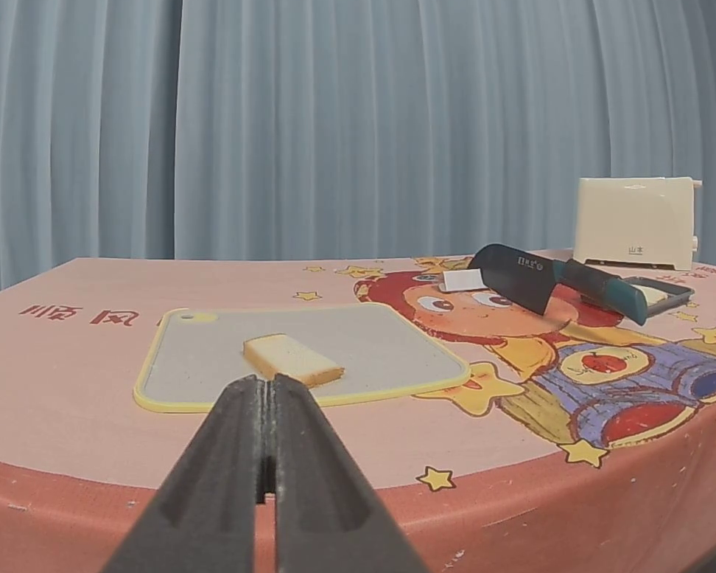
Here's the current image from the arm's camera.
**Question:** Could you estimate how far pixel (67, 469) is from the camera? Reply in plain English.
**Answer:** I'd estimate 16.8 cm.

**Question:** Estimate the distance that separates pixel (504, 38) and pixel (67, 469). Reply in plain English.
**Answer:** They're about 158.1 cm apart.

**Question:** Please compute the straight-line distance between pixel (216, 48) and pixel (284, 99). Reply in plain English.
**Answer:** My estimate is 28.7 cm.

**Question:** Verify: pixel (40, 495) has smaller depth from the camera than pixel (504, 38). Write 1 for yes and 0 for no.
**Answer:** 1

